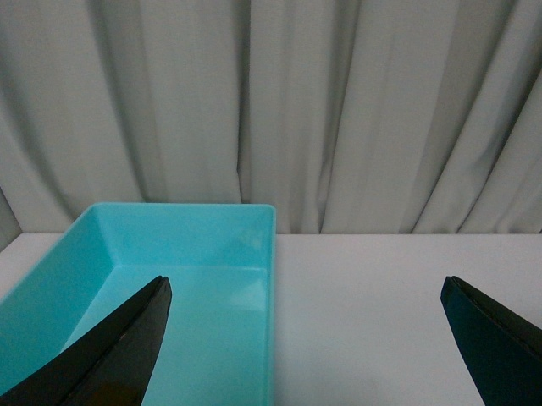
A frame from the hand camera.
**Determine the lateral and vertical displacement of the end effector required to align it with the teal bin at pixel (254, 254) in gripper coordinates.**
left 31mm and down 219mm

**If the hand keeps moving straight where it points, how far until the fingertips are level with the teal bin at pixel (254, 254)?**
295mm

